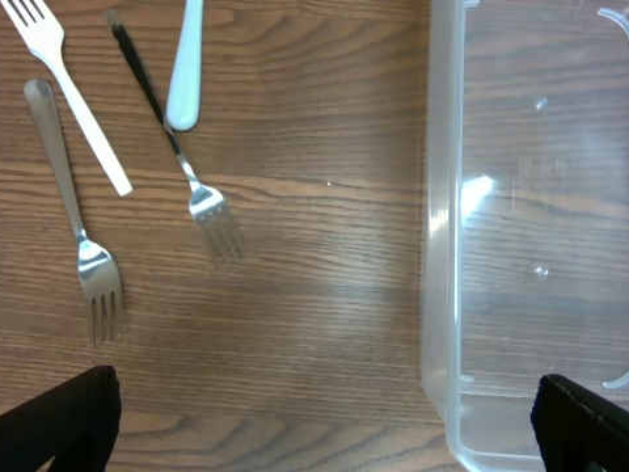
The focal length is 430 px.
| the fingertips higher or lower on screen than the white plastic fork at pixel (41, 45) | lower |
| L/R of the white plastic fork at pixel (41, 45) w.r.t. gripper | left |
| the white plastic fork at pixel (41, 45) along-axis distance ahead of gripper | 25 centimetres |
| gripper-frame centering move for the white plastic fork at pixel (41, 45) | left: 20 centimetres, up: 6 centimetres |
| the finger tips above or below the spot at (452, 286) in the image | below |
